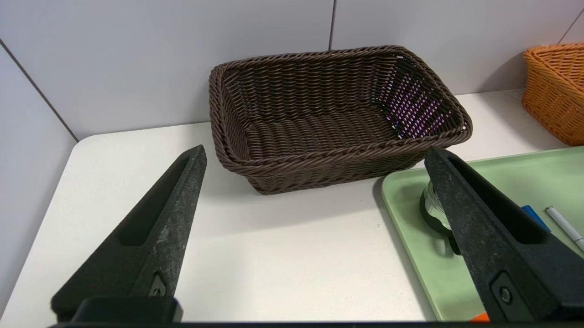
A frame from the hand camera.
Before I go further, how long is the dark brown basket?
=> 11.8 inches.
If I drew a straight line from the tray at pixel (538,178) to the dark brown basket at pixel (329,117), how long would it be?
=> 12.0 inches.
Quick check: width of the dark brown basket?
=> 7.5 inches.
